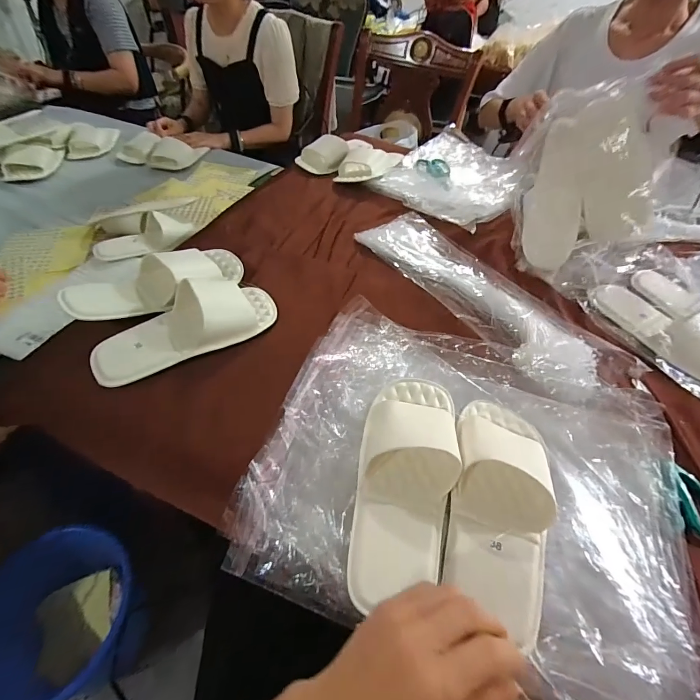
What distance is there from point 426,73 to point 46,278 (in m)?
1.301

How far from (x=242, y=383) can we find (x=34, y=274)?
514 mm

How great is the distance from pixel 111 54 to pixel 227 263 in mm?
1324

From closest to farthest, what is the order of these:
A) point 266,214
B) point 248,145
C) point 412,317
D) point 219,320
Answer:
point 219,320 < point 412,317 < point 266,214 < point 248,145

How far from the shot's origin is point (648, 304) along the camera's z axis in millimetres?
617

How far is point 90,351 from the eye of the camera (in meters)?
0.445

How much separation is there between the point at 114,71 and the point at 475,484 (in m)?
1.716

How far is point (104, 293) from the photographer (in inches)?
19.12

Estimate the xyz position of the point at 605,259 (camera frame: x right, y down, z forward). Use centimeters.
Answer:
(46.9, -16.9, 68.9)

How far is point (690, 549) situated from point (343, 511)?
34.3 centimetres

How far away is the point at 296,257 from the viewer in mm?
634

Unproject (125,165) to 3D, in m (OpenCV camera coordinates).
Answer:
(-0.610, -0.503, 0.975)

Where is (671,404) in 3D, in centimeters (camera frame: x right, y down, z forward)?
(41.2, 6.8, 49.1)

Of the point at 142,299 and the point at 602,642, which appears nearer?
the point at 602,642

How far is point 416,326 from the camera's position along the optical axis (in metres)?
0.544

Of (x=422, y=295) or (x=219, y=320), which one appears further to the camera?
(x=422, y=295)

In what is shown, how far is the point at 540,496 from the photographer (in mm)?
378

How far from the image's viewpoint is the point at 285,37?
1.022m

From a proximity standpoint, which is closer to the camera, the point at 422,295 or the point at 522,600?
the point at 522,600

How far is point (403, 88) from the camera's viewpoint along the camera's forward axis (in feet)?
4.325

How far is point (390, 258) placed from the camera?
628 mm

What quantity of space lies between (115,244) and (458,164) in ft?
2.608

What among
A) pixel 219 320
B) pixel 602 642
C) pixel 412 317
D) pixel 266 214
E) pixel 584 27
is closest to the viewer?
pixel 602 642
